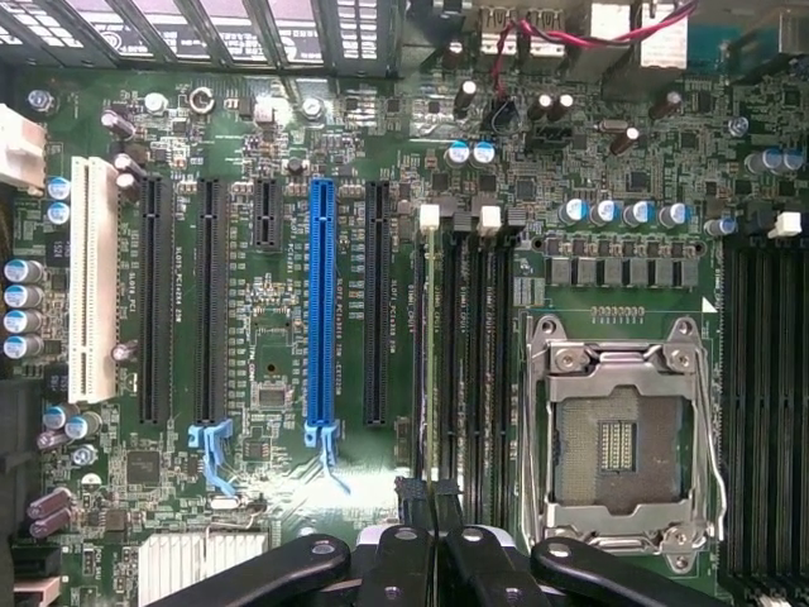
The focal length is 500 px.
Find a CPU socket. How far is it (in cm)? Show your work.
Location: (620, 443)
Edge pixels: (521, 442), (714, 446)
Size in pixels = sqrt((714 - 521)**2 + (446 - 442)**2) = 193 px
Actual size ~ 7.8 cm
Depth = focal length * actual size / size in pixels = 500 * 7.8 / 193 = 20.2 cm
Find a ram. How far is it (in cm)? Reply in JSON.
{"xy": [431, 354], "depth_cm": 18.9}
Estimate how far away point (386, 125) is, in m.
0.194
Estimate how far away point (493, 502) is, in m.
0.194
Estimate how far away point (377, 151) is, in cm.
19.4
